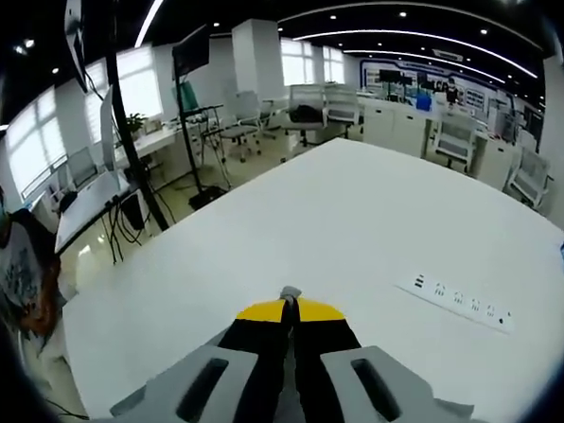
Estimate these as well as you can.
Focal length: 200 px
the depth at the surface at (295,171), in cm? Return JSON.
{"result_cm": 61.0}
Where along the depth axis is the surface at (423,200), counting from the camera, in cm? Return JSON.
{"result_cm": 43.2}
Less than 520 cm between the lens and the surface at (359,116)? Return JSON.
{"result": true}
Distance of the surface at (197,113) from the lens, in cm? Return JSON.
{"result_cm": 133.0}
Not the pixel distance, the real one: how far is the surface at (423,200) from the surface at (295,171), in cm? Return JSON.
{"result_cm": 38.6}
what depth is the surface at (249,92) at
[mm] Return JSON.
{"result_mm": 2789}
